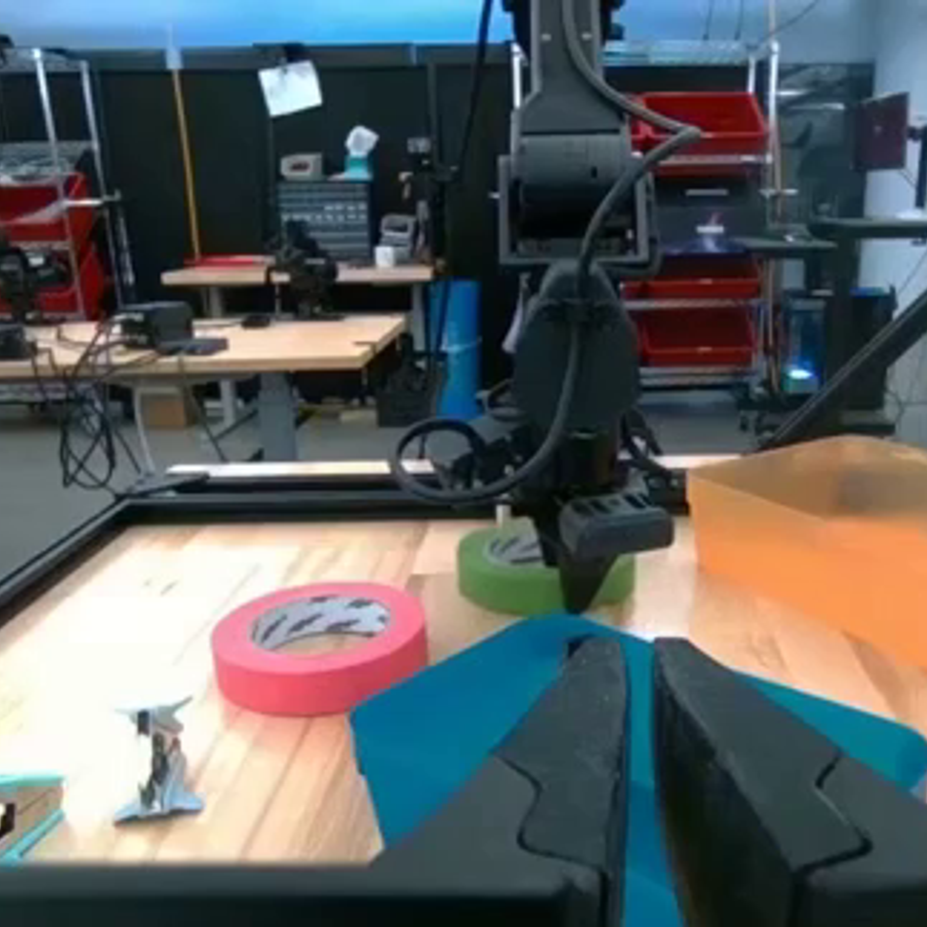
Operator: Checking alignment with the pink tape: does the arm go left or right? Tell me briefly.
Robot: Looks like left.
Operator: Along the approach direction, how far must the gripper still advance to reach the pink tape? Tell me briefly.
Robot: Looks like 317 mm.
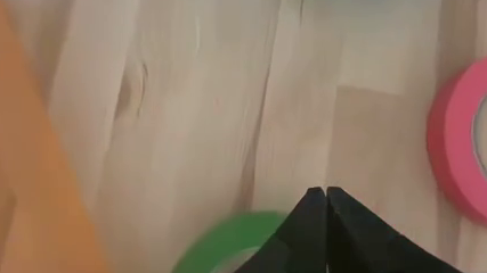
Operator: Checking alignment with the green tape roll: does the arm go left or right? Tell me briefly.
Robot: Looks like left.
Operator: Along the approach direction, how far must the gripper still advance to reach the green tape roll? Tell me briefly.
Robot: Looks like 88 mm.
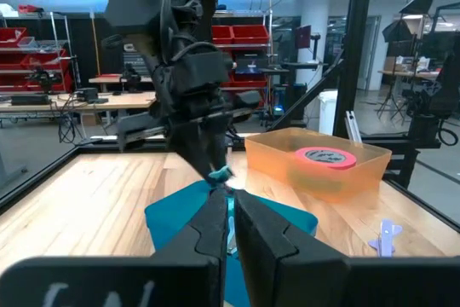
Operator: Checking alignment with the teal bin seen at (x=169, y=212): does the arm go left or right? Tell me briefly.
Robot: Looks like left.
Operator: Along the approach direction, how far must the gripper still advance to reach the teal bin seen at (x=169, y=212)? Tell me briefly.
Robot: Looks like 229 mm.
